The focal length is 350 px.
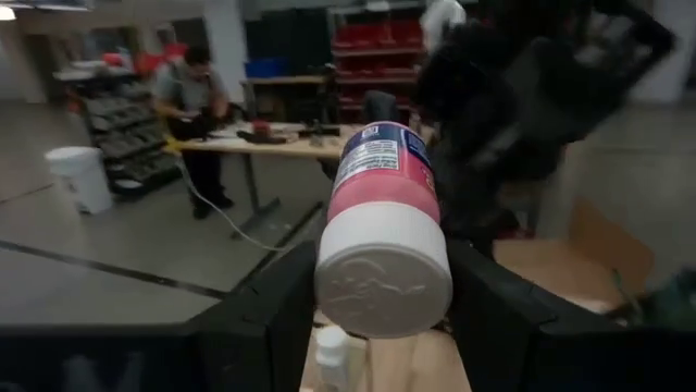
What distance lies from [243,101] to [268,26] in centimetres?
115.0

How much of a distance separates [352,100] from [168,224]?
291.4 centimetres

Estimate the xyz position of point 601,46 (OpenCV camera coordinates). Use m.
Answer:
(0.138, -0.084, 0.191)

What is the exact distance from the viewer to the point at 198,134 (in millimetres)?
2875

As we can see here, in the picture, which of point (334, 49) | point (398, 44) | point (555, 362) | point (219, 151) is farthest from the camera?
point (334, 49)

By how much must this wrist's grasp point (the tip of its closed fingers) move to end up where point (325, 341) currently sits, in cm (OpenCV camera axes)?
(-4.2, 16.4, 34.6)

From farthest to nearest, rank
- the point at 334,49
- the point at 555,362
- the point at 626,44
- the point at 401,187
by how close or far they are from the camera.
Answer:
the point at 334,49
the point at 626,44
the point at 401,187
the point at 555,362

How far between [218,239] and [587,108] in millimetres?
3114

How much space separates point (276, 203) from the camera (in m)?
3.592

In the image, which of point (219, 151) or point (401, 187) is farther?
point (219, 151)

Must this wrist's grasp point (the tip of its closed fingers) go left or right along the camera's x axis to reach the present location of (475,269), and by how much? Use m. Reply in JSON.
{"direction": "right", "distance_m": 0.020}

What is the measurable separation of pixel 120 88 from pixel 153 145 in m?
0.717

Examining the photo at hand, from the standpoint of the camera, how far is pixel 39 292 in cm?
246.5

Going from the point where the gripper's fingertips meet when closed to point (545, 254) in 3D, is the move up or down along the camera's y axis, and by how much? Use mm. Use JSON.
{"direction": "down", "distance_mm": 254}

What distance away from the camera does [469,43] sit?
229 mm

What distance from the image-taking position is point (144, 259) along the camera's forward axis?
278.8 cm

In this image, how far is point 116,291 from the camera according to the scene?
95.88 inches

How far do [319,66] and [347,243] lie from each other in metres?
5.438

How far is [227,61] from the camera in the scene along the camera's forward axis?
17.414 ft

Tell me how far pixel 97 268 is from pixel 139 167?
148.5 cm

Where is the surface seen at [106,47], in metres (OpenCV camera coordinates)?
(-3.390, -2.109, 4.831)

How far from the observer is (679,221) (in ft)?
8.872

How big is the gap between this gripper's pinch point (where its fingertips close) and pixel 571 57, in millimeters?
167

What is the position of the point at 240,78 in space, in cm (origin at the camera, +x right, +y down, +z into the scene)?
(-168.0, -184.9, 538.4)

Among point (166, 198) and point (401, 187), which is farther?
point (166, 198)

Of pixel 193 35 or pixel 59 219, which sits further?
pixel 193 35

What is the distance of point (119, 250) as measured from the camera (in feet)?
9.607
